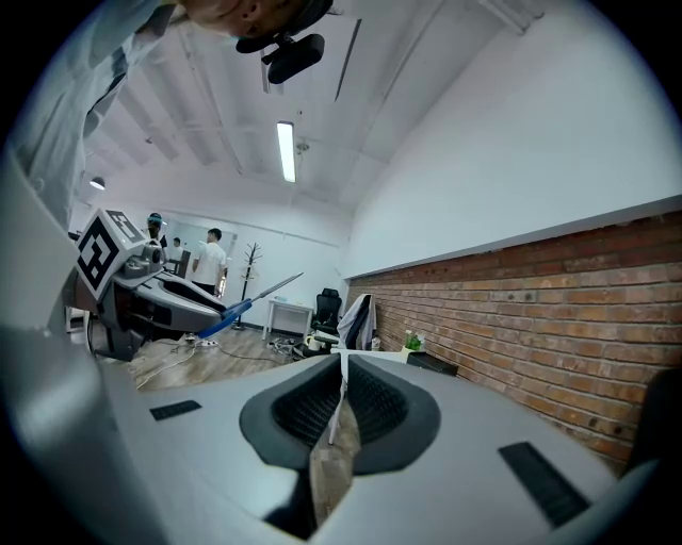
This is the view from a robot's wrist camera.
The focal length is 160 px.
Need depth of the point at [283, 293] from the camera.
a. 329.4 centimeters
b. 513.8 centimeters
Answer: a
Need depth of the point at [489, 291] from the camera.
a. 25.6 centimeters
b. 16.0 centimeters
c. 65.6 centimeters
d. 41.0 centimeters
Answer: c
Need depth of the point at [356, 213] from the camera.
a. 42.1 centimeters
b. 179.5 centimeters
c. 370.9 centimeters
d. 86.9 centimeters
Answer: c
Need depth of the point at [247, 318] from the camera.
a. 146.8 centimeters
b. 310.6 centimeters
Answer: b
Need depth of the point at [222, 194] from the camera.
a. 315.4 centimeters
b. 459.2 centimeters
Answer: a
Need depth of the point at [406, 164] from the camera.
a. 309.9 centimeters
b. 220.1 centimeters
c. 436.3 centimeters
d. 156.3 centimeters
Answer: d
